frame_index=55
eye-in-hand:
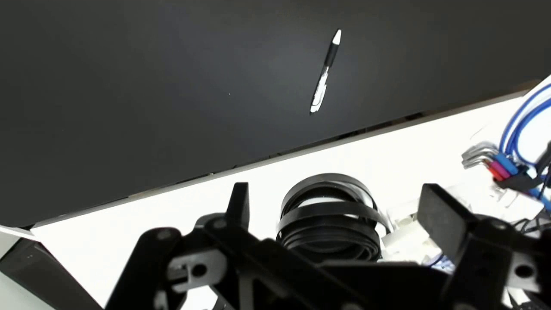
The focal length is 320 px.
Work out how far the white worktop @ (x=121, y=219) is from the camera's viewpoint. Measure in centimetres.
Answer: 65.7cm
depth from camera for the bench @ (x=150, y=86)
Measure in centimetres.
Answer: 50.0cm
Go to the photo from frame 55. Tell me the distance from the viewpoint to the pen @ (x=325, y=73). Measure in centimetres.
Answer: 49.3cm
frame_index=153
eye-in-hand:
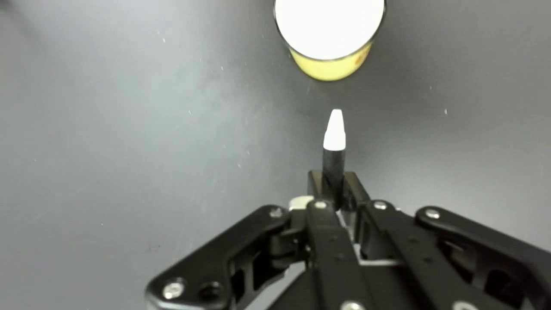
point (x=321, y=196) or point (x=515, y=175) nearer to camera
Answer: Point (x=321, y=196)
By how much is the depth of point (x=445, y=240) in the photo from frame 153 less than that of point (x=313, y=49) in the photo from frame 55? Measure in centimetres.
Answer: 36.4cm
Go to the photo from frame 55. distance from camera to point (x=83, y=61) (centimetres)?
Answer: 47.8cm
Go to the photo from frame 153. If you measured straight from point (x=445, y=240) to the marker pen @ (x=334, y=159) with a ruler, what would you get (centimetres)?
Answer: 6.3cm
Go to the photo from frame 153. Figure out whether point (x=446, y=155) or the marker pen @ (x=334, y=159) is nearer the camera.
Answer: The marker pen @ (x=334, y=159)
